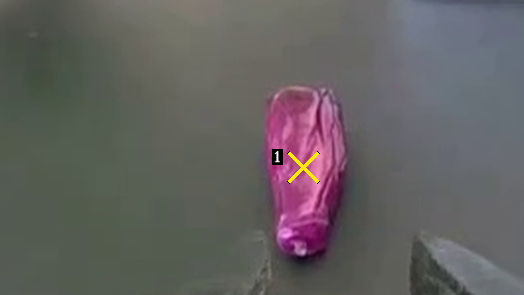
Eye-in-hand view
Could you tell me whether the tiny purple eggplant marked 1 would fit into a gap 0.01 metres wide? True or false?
false
